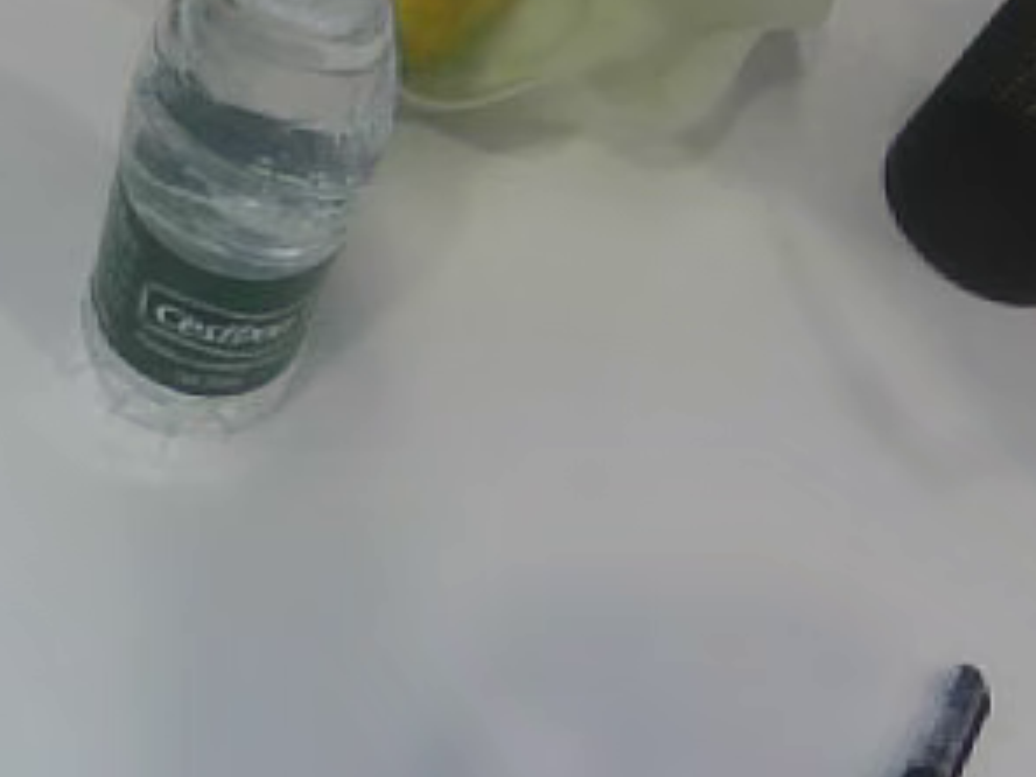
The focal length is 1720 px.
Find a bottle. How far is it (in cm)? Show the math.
Position in the image: (260, 117)
Edge pixels: (140, 67), (376, 163)
Span in the image = √((376 - 140)² + (163 - 67)²) = 255 px
Real span ≈ 5.5 cm
Depth = focal length · real span / span in the image = 1720 · 5.5 / 255 = 37.1 cm
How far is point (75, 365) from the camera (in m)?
0.462
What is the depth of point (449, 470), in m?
0.475
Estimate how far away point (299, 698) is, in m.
0.433
